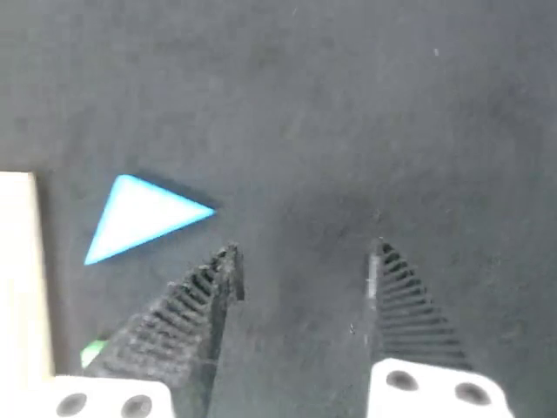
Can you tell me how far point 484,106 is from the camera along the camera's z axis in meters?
0.145

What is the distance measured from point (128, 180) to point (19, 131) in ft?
0.152

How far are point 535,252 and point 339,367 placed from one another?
86 mm

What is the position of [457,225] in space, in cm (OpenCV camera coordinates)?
(6.4, 0.6, 14.7)

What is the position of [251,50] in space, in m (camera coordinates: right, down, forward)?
(-0.013, -0.057, 0.142)

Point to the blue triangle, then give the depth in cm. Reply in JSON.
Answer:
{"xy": [144, 217], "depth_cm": 13.6}

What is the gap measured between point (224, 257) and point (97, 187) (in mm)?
59

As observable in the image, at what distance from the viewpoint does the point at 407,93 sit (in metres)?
0.144

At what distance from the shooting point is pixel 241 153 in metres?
0.144

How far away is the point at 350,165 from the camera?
0.145m

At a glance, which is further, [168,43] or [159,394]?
[168,43]

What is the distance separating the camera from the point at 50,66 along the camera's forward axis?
14.1cm

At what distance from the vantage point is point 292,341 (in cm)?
14.9

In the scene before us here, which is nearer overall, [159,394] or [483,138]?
[159,394]

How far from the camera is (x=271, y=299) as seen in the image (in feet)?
0.485

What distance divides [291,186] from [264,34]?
0.056 metres

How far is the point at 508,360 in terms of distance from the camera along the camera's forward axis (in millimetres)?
151

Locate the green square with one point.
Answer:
(90, 353)
